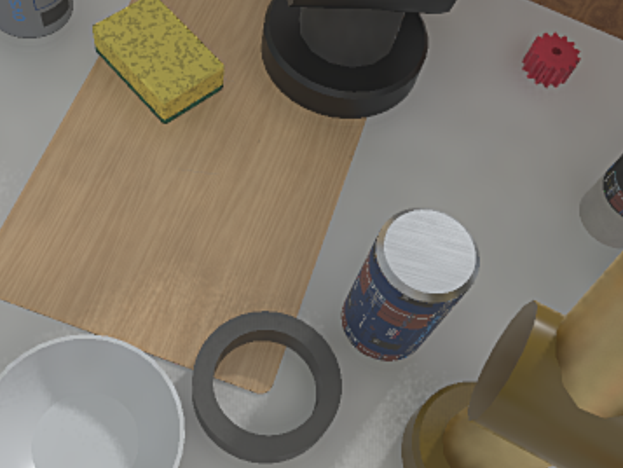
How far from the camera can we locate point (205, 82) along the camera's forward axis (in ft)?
2.069

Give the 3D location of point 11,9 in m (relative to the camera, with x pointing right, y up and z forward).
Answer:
(-0.249, 0.185, 0.623)

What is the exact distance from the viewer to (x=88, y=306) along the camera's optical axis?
1.805 feet

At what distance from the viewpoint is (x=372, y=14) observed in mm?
597

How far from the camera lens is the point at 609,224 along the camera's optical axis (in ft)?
2.058

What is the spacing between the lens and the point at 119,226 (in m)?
0.585

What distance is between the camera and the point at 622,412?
0.364m

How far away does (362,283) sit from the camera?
510 millimetres

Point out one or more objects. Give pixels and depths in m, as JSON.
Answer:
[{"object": "gear", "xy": [550, 60], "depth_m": 0.702}]

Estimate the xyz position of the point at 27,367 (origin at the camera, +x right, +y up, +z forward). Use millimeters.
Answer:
(-192, -90, 496)

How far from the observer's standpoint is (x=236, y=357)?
55.0cm
